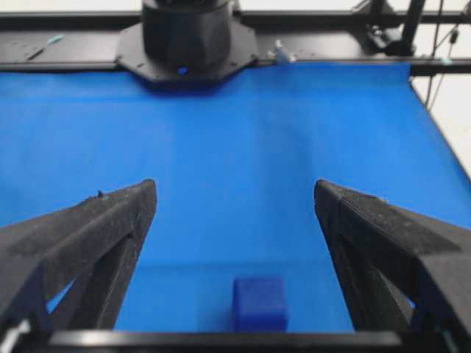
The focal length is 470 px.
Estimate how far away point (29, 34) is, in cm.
74.3
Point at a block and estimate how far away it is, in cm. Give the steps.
Location: (259, 304)
Opposite edges: (232, 303), (285, 303)
Size in the image = 285 - 232 = 53 px
True size: about 4.0 cm
Depth = focal length * true size / size in the image = 470 * 4.0 / 53 = 35.5 cm
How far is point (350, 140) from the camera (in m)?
0.558
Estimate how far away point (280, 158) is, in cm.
53.2
